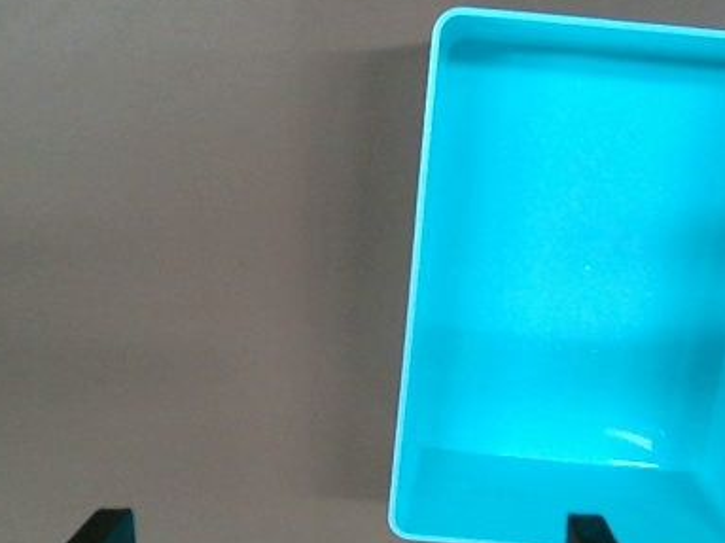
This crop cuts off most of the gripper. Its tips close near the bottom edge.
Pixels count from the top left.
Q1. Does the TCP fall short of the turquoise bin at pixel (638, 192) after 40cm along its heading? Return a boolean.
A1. false

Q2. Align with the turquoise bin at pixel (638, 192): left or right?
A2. For alignment with the turquoise bin at pixel (638, 192), the direction of travel is right.

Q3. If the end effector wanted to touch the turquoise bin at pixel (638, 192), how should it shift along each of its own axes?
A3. The hand-frame displacement from the fingertips to the turquoise bin at pixel (638, 192) is 15.9cm right, 6.9cm up and 30.2cm forward.

